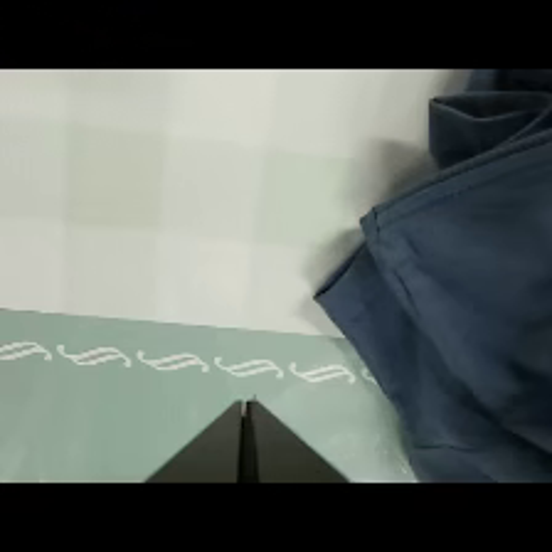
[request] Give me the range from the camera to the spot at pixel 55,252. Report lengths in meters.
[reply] Roughly 0.254 meters.
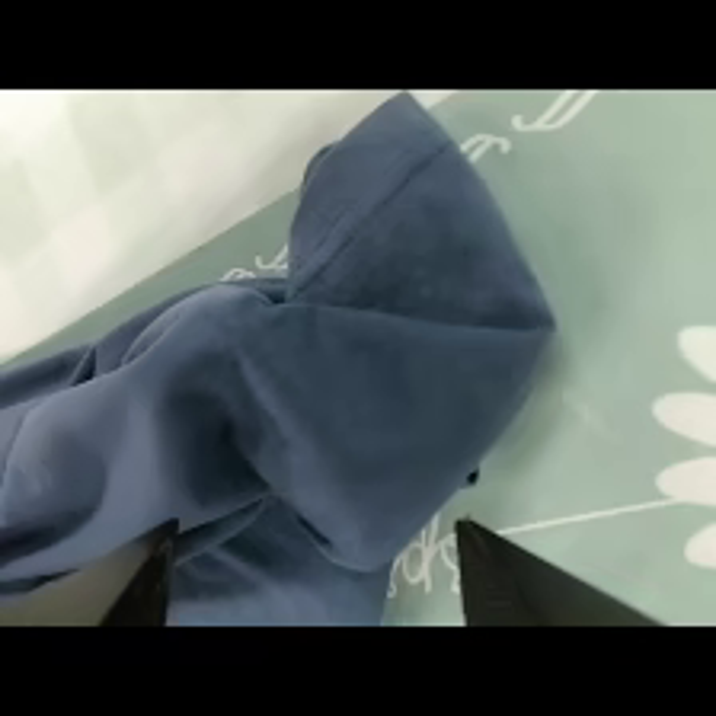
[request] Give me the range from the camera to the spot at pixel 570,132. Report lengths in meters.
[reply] Roughly 0.210 meters.
